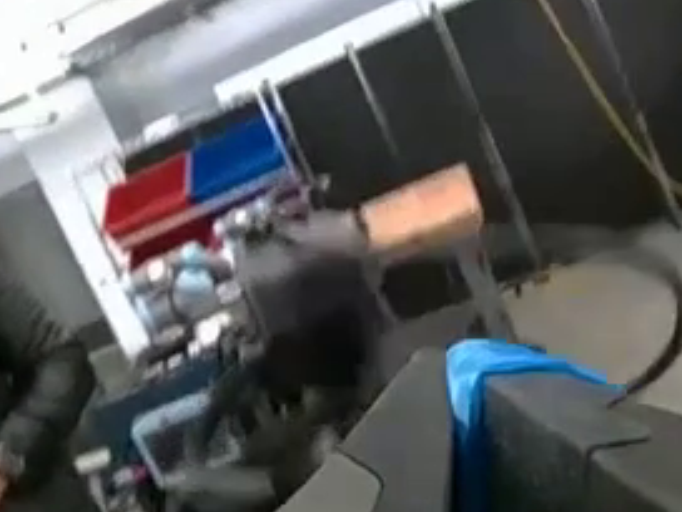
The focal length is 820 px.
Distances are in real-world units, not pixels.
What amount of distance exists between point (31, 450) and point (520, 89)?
157.16 inches

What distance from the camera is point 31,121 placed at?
5229mm

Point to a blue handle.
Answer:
(470, 463)

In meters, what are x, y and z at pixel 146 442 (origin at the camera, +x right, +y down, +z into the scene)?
(-0.609, 0.587, 2.581)

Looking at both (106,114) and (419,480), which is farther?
(106,114)

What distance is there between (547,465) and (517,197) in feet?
15.768

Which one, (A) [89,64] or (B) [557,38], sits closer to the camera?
(B) [557,38]

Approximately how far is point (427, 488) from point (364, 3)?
5.044 meters

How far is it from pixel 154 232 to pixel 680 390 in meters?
2.528

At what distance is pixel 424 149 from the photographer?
4.800 metres

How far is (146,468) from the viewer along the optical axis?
262.5 centimetres

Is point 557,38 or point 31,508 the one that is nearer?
point 31,508

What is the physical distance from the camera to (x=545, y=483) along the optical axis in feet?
0.219

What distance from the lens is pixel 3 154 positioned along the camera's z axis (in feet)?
17.153

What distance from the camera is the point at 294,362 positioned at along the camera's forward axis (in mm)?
355

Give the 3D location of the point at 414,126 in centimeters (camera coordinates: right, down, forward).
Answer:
(44.3, -76.7, 479.3)

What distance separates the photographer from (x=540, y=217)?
4741 mm

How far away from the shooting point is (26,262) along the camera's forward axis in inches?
204.13
